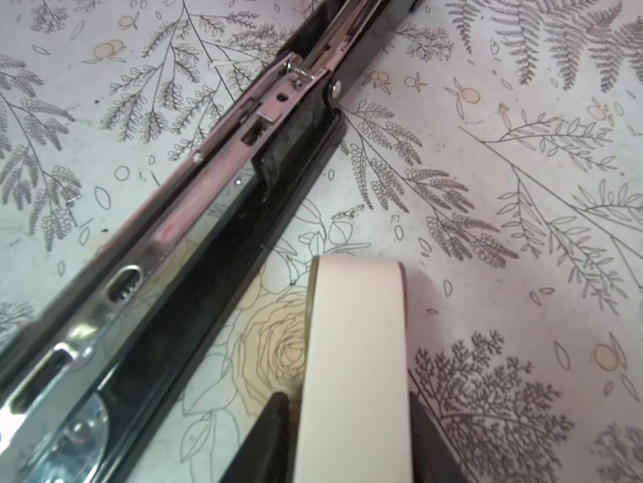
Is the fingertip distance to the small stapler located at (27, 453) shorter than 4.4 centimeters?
No.

